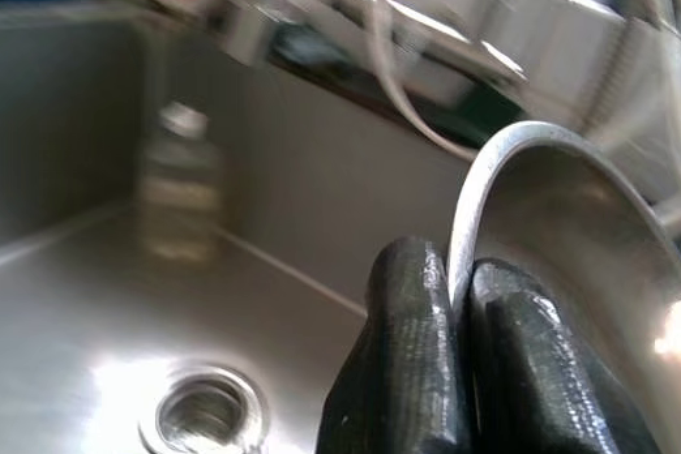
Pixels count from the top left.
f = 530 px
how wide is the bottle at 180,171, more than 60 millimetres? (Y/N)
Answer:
Y.
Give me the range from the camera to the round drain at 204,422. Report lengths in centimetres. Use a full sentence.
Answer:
The round drain at 204,422 has a depth from the camera of 45.2 centimetres.
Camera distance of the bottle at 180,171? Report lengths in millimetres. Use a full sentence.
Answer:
Measured from the camera, the bottle at 180,171 is 517 millimetres away.
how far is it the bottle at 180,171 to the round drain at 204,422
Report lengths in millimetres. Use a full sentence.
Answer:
The direct distance between the bottle at 180,171 and the round drain at 204,422 works out to 238 millimetres.
